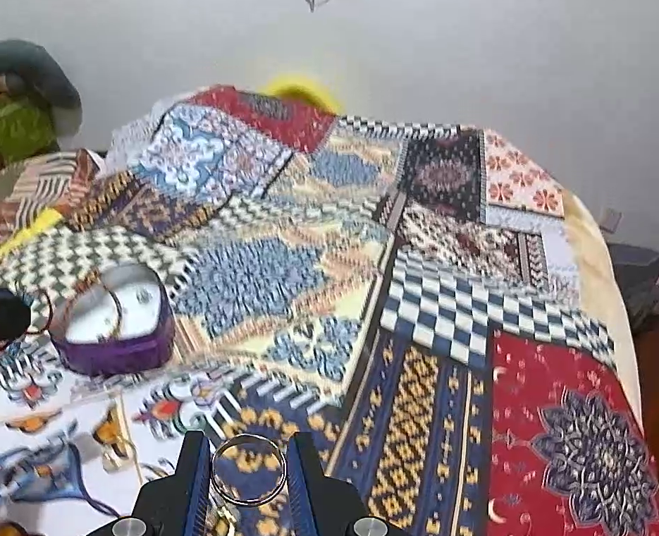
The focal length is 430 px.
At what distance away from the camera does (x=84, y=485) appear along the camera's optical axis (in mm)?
171

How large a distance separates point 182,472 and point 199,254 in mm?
320

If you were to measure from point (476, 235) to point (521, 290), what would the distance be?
20.5cm

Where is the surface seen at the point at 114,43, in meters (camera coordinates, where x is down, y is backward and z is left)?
(-0.884, -1.340, 0.739)

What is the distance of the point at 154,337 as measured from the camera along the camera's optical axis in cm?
27.7

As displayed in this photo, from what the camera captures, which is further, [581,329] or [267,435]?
[581,329]

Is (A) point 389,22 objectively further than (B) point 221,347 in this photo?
Yes

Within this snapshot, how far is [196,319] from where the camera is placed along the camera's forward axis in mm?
330

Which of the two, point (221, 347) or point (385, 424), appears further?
point (221, 347)

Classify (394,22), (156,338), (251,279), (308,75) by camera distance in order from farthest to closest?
(308,75)
(394,22)
(251,279)
(156,338)

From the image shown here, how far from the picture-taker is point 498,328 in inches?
12.82

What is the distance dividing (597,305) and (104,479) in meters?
0.549

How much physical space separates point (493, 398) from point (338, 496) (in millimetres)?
212

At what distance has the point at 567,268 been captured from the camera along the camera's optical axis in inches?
20.33

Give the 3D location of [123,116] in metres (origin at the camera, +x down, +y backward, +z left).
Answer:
(-0.631, -1.520, 0.774)

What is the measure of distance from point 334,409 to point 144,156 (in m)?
0.485

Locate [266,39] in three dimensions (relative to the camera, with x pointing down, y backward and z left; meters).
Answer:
(-0.774, -1.311, 0.171)

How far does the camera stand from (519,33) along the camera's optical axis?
3.801 ft

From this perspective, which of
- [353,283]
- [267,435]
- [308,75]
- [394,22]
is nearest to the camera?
[267,435]

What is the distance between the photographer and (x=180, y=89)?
4.725ft

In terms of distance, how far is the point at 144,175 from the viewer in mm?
557

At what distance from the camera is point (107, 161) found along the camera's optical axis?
2.098 ft

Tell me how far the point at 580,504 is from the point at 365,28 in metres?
1.385
